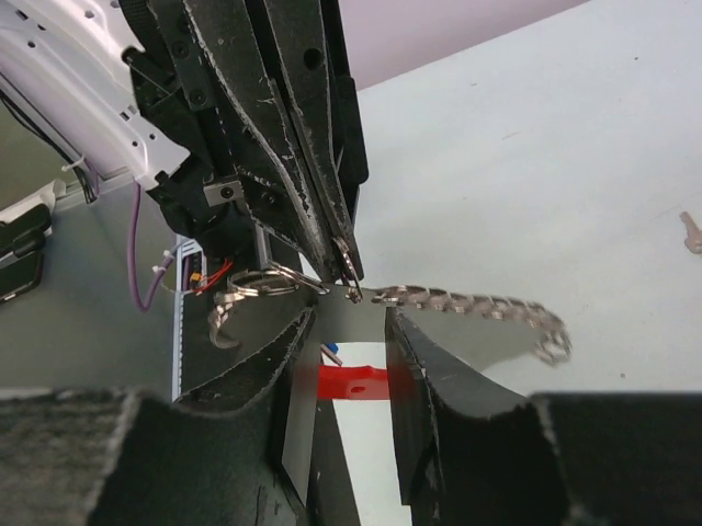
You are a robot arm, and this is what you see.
1. checking depth order, the surface at (450,484) or the surface at (377,404) nearer the camera?
[a] the surface at (377,404)
[b] the surface at (450,484)
[b]
2. From this vantage point, how far off is the surface at (95,29)?
[a] 28.4 cm
[b] 10.6 cm
[c] 17.4 cm
[d] 6.5 cm
[a]
3. So how far away from us is the surface at (672,351) in this picture?
[a] 35.6 cm
[b] 77.1 cm
[a]
